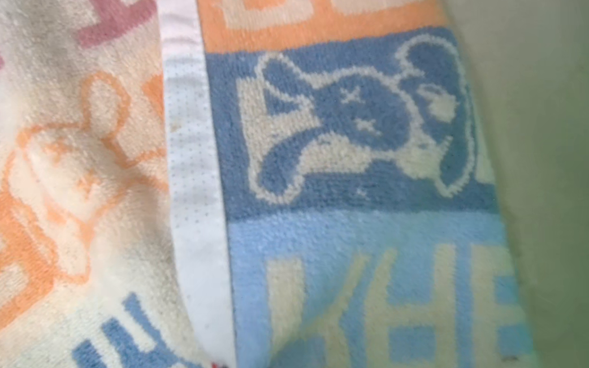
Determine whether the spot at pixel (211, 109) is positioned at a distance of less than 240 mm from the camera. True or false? True.
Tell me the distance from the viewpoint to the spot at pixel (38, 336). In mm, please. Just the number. 126
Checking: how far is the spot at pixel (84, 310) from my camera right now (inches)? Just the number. 4.9
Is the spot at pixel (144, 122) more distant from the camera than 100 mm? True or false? True.
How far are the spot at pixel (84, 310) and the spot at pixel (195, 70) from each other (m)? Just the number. 0.087
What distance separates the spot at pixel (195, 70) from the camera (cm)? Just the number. 12.8
